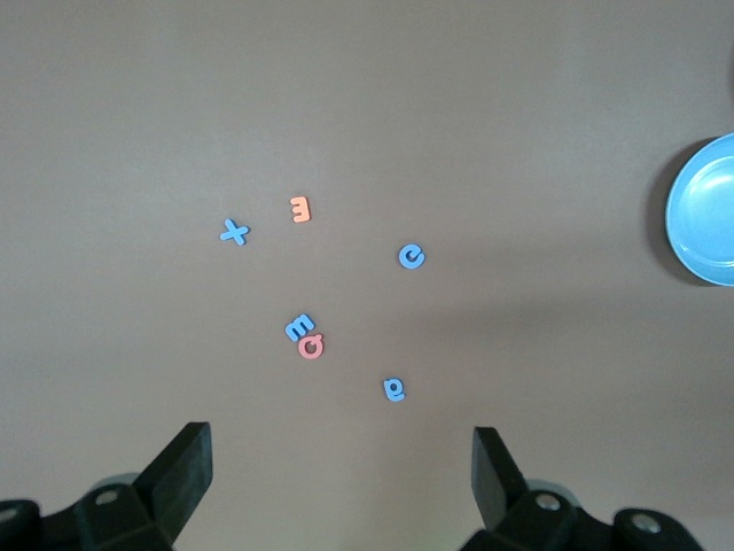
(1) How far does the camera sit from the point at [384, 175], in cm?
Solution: Around 58.3 centimeters
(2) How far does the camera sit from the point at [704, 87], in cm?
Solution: Around 56.4 centimeters
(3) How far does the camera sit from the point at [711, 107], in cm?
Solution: Around 56.7 centimeters
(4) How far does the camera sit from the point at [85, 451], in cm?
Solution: Around 64.5 centimeters
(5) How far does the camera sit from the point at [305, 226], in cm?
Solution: Around 59.3 centimeters
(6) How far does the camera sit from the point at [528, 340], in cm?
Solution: Around 61.6 centimeters
